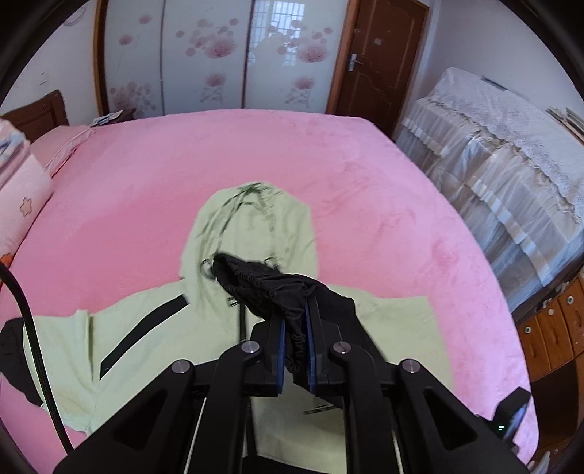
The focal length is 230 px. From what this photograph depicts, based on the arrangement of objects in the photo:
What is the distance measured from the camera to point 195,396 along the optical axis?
57mm

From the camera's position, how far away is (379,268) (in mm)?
393

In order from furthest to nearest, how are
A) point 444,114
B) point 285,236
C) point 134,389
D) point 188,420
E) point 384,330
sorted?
1. point 444,114
2. point 285,236
3. point 384,330
4. point 134,389
5. point 188,420

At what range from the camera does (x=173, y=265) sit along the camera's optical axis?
13.71 inches

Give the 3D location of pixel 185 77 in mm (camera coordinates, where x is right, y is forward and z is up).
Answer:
(-771, 1160, 1253)

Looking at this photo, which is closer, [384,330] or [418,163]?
[384,330]

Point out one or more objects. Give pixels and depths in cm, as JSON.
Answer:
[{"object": "black cuff", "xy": [262, 285], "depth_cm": 12.1}, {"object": "green hooded jacket", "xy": [256, 226], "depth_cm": 40.2}]

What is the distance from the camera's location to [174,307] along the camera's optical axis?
288 mm

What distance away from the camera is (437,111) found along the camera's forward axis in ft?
3.333

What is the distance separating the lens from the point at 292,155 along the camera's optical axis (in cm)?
65.5

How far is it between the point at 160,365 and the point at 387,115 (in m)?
2.767

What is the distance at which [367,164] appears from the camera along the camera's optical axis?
67.4cm

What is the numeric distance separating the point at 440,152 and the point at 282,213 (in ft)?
3.756

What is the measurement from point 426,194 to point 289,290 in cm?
67.4

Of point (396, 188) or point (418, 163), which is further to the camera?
point (418, 163)

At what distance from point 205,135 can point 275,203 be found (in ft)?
1.669

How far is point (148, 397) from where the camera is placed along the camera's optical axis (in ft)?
0.149

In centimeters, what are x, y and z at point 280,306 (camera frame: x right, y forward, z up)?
(-0.5, 11.0, -2.9)
